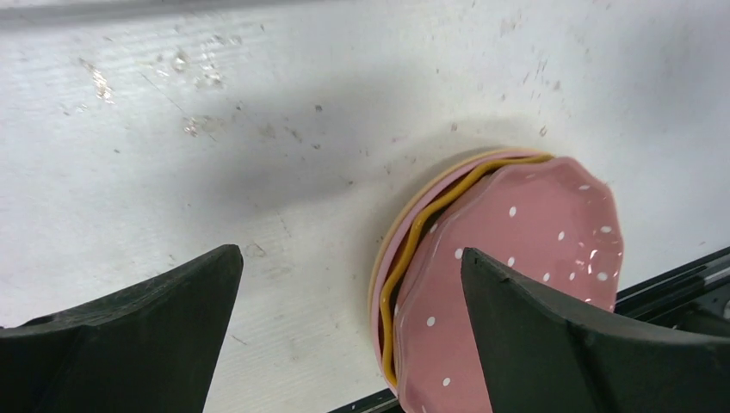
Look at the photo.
Along the camera's viewing axis, the surface at (150, 200) is 8.1 inches out.
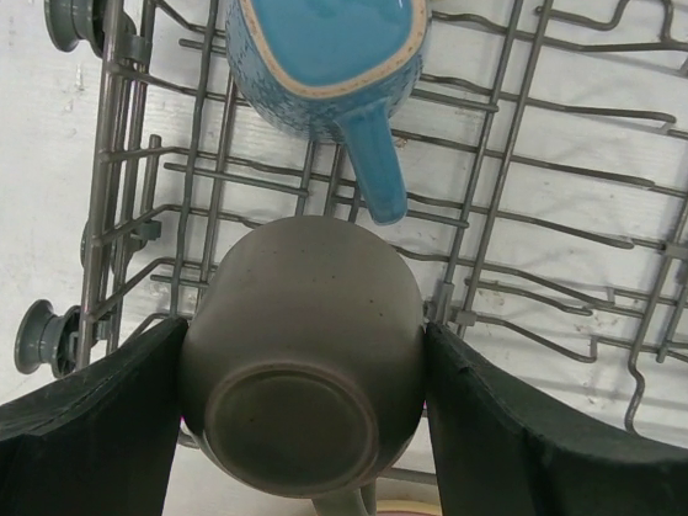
Along the camera's viewing axis, the surface at (225, 468) is 4.7 inches out.
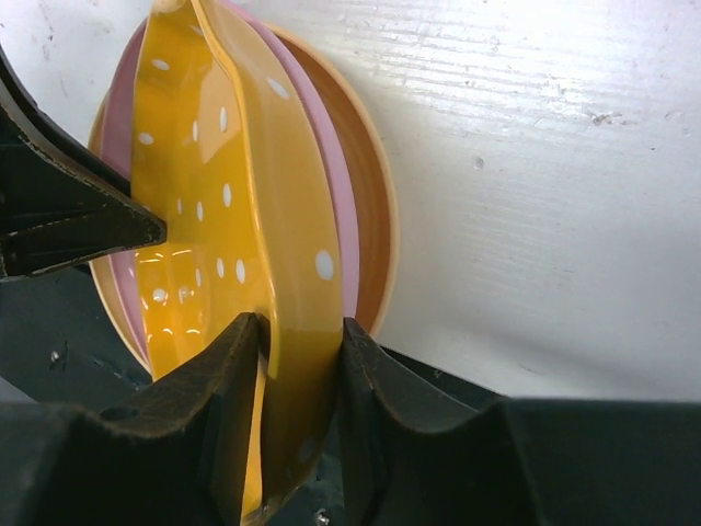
Along the camera's viewing axis, the surface at (165, 305) is 9.8 inches out.
